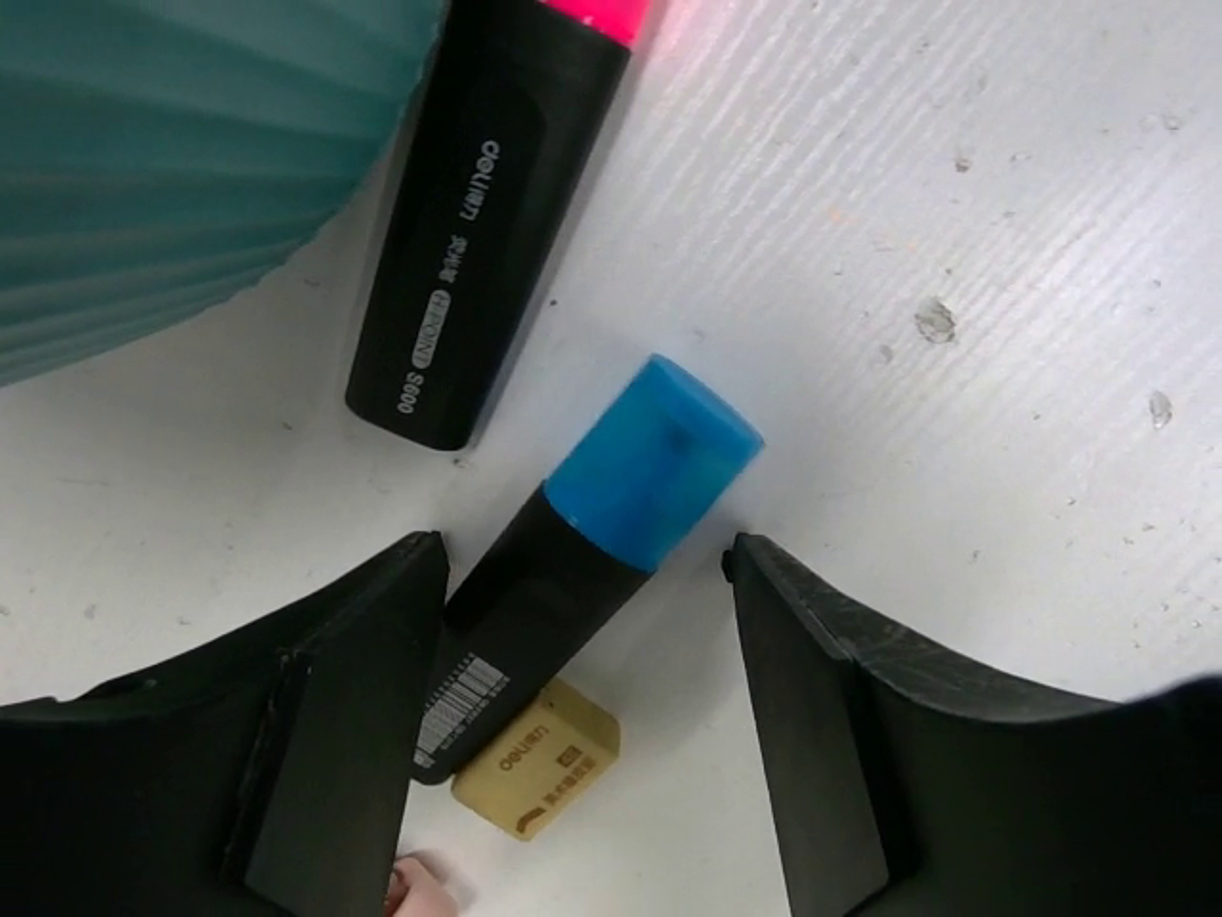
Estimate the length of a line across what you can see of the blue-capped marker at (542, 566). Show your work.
True span ~ 2.4 cm
Edges: (504, 533), (605, 620)
Span in pixels = sqrt((605 - 504)**2 + (620 - 533)**2) = 133 px
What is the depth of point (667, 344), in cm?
13.6
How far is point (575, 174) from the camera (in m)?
0.12
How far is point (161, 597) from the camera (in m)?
0.16
